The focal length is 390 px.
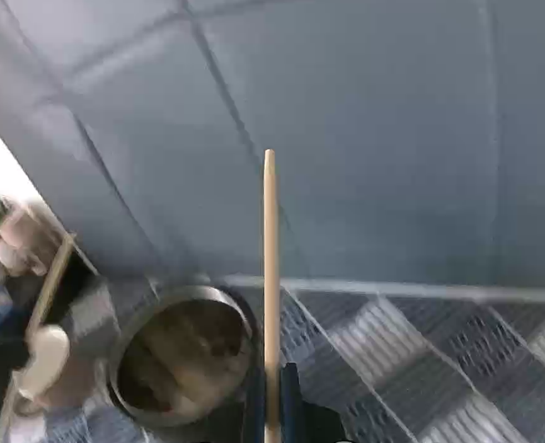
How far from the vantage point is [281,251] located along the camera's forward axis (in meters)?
0.425

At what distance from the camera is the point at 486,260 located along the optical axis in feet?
1.093

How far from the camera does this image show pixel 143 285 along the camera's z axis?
0.548 m

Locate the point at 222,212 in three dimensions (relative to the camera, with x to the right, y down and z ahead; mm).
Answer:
(-53, -10, 412)

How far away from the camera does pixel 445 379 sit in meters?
0.310

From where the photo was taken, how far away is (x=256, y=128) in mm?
325

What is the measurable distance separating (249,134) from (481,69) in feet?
0.642

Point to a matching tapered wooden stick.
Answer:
(271, 303)

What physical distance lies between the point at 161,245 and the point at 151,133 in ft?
0.577

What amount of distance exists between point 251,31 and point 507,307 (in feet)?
1.149

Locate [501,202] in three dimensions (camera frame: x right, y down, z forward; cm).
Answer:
(19.1, -2.2, 28.5)

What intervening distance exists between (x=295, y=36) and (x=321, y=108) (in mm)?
61

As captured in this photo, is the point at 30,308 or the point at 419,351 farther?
the point at 30,308

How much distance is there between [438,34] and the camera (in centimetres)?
22.1

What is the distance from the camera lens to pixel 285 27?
0.255m

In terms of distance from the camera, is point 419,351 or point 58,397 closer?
point 419,351

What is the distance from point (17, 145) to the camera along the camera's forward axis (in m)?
0.453

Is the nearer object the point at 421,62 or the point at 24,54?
the point at 421,62
